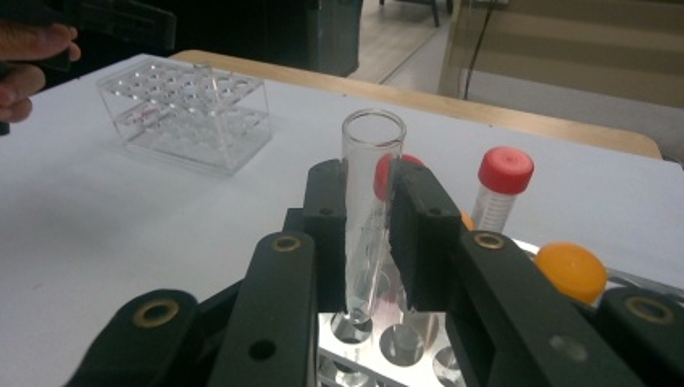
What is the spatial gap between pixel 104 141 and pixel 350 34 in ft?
5.941

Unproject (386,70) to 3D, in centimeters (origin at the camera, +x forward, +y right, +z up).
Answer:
(241.0, 30.8, 84.7)

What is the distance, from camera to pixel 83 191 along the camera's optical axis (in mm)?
339

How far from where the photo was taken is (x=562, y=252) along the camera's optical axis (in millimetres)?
181

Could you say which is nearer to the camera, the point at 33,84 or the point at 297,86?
the point at 33,84

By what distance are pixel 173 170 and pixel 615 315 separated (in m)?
0.382

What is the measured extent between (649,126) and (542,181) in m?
2.061

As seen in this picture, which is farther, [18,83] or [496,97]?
[496,97]

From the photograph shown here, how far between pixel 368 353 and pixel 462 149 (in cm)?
30.4

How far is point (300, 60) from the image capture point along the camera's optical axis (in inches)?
63.44

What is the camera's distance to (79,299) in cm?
24.8

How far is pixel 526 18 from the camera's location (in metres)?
1.298

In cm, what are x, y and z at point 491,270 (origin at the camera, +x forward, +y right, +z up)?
(6.6, 2.8, -1.5)

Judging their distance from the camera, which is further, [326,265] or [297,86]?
[297,86]

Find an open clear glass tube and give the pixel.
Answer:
(368,212)

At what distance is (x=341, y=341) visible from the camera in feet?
0.498

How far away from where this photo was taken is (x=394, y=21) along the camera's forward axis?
3.351 m

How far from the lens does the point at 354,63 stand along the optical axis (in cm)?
217.1
